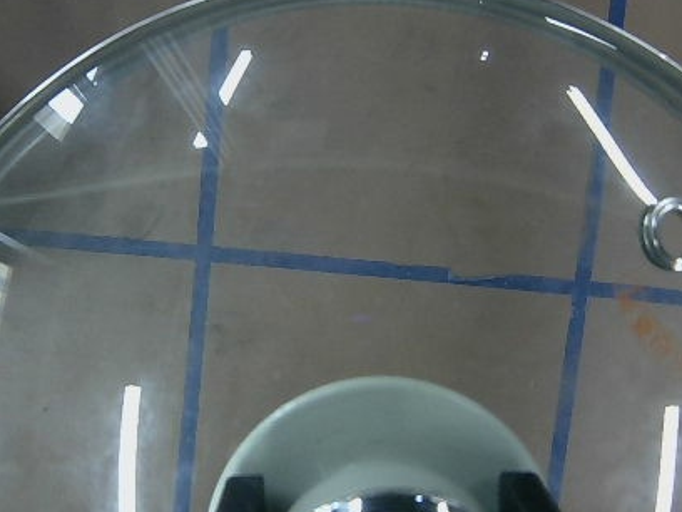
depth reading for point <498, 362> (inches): 19.0
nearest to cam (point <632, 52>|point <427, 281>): point <632, 52>
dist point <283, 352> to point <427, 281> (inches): 3.8
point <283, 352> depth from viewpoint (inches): 18.3
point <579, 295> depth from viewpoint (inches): 18.7
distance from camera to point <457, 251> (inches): 18.6
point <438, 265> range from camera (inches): 18.6
